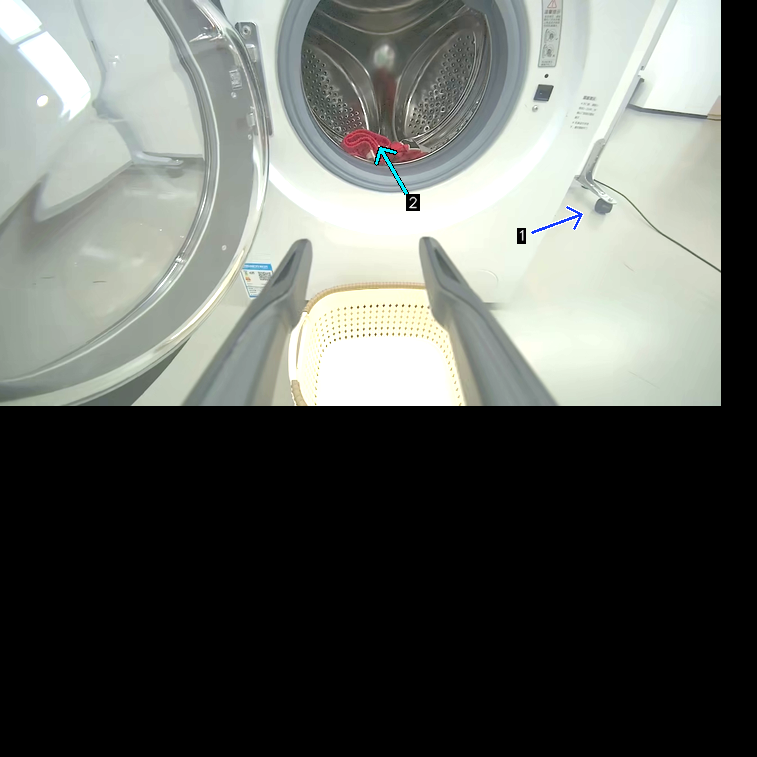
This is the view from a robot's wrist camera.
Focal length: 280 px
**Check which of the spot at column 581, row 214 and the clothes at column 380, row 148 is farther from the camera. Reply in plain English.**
The more distant is the spot at column 581, row 214.

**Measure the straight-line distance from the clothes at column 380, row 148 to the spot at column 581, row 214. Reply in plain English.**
It's about 85.5 cm.

